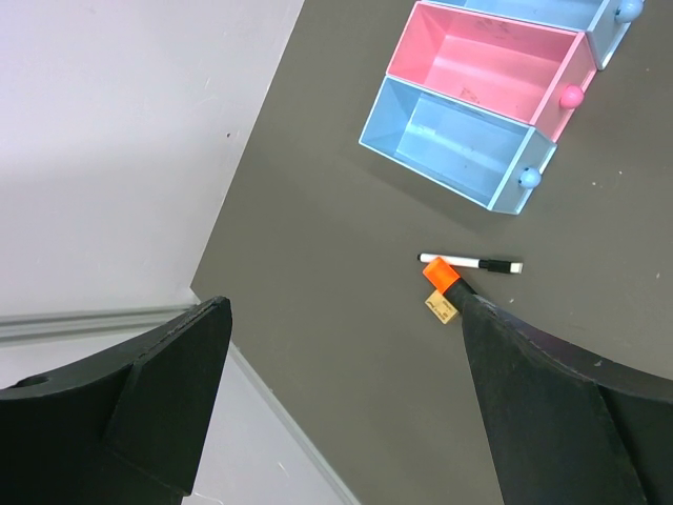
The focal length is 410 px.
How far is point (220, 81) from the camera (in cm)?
58.6
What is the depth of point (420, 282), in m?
0.468
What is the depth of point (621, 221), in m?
0.352
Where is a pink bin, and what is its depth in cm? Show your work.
Pixel: (522, 71)
Opposite edges: (408, 22), (583, 92)
Apparent size = √((583 - 408)² + (92 - 22)²) = 188 px
Actual size ≈ 18.1 cm
Distance from the camera = focal length · actual size / apparent size = 410 · 18.1 / 188 = 39.5 cm
